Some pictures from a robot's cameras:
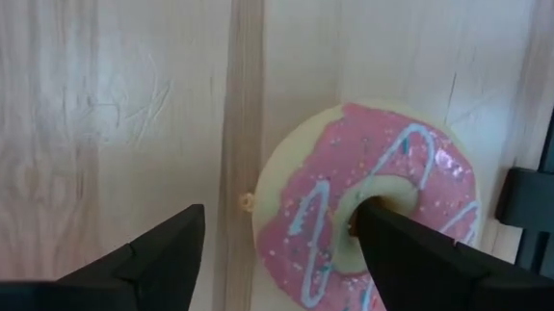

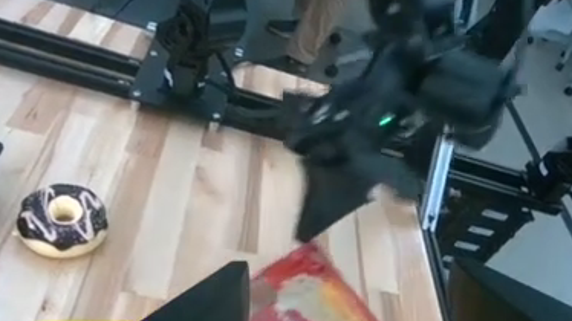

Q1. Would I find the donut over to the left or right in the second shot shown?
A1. Left

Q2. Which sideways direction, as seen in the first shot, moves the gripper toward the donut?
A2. Right

